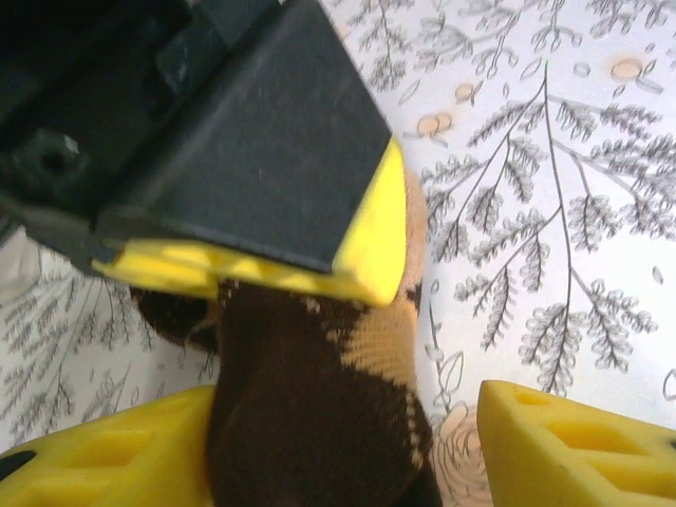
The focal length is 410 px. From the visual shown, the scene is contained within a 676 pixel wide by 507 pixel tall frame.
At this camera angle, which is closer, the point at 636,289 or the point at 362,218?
the point at 362,218

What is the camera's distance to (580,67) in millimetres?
150

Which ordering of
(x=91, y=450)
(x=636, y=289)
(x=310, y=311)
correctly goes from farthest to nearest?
(x=636, y=289) → (x=310, y=311) → (x=91, y=450)

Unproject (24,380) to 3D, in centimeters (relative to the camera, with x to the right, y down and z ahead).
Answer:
(-14.1, 5.6, 18.1)

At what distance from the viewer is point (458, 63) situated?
6.77 inches

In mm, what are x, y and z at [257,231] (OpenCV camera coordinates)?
(-13, -4, 65)

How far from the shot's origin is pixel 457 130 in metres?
0.157

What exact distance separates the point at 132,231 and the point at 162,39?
1.36 inches

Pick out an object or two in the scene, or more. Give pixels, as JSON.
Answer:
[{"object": "brown sock", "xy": [317, 412]}]

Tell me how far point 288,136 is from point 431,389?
0.084 meters

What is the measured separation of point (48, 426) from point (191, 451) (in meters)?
0.129

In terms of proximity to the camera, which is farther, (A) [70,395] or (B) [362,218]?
(A) [70,395]

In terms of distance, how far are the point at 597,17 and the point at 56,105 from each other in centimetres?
18.5

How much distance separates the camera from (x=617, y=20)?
15.3cm

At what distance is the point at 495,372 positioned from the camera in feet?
0.378

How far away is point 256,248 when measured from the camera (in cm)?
6.5

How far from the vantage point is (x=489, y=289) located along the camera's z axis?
0.126 meters

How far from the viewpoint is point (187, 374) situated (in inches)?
5.96
